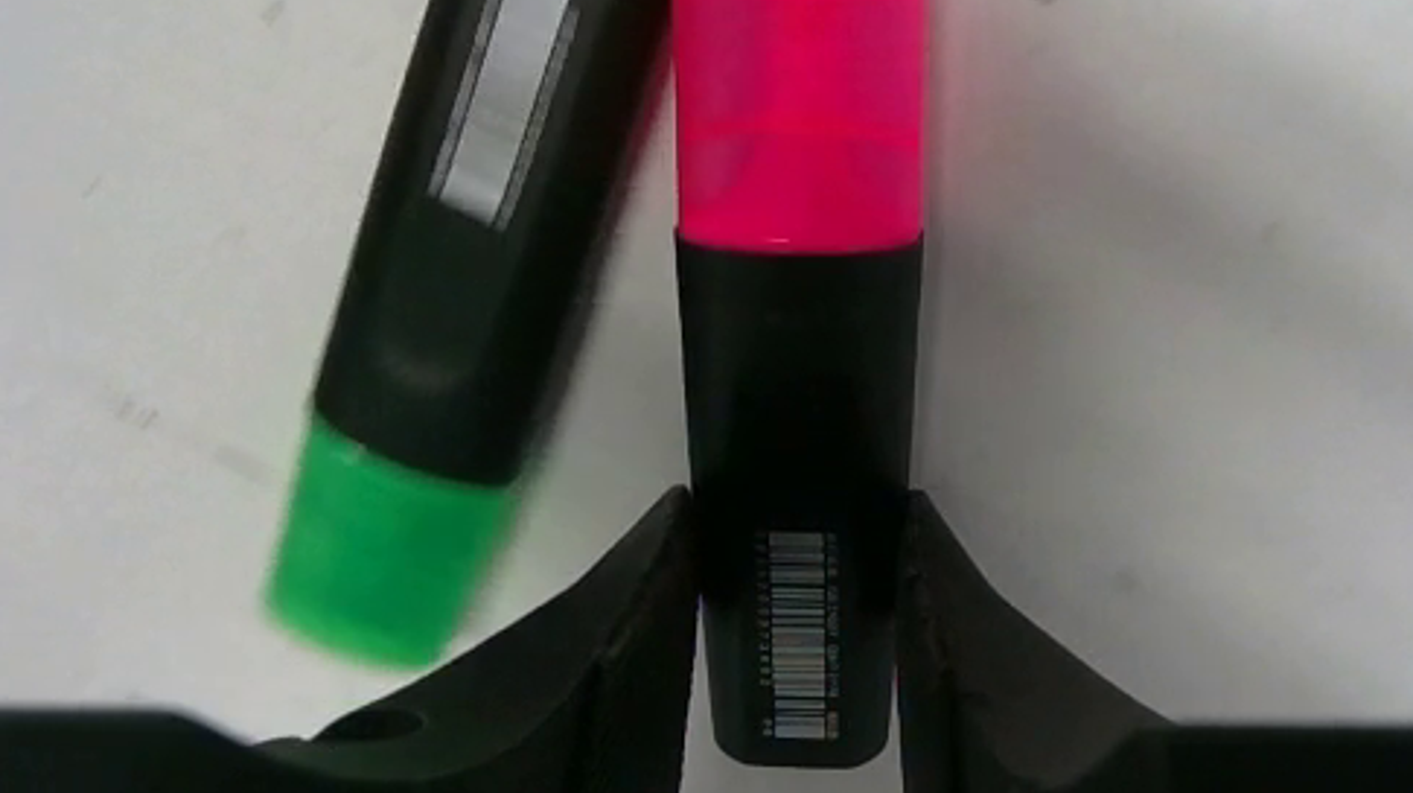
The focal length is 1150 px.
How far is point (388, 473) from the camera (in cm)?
14.0
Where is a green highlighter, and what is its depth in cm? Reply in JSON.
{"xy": [534, 68], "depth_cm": 12.2}
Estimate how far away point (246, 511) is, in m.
0.164
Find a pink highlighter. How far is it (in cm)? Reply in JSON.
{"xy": [799, 21], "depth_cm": 11.0}
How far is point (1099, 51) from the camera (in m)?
0.126
